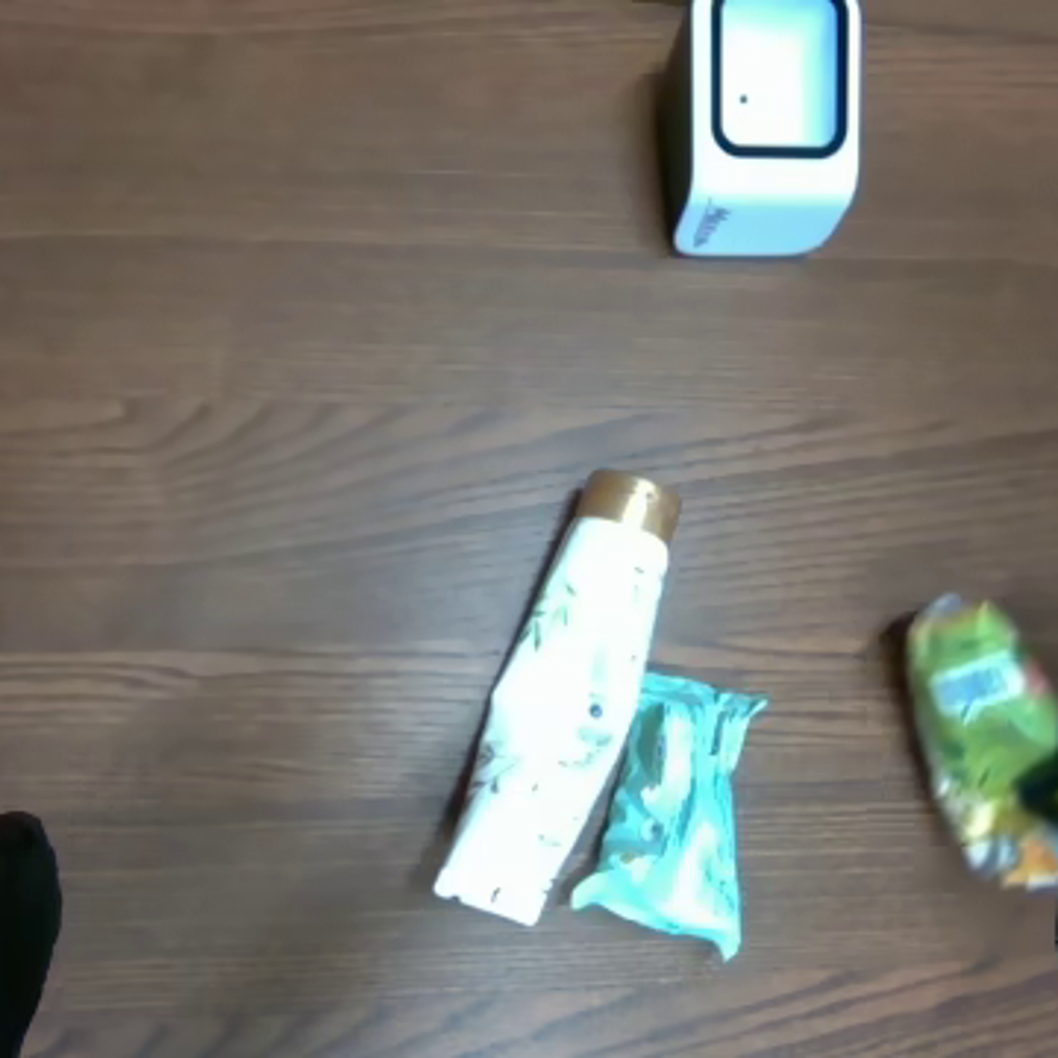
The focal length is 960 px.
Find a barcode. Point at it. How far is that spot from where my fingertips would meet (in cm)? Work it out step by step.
Where the fingertips would meet: at (534, 869), depth ≈ 9.5 cm
Barcode: at (980, 686), depth ≈ 44.6 cm
Forward = object depth - fingertip depth = 44.6 - 9.5 = 35.1 cm
Right of the fingertips ≈ 20.5 cm
Down from the fingertips ≈ 3.9 cm
Total distance = √(forward² + right² + down²) = √(35.1² + 20.5² + 3.9²) = 40.8 cm
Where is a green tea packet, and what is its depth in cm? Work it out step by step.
Position in the image: (665, 883)
Edge pixels: (654, 927), (732, 692)
Span in the image = √((732 - 654)² + (927 - 692)²) = 248 px
Actual span ≈ 11.4 cm
Depth = focal length · actual span / span in the image = 960 · 11.4 / 248 = 44.1 cm
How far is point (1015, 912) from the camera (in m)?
0.484
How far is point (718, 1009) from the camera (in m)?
0.452
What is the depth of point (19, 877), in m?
0.089
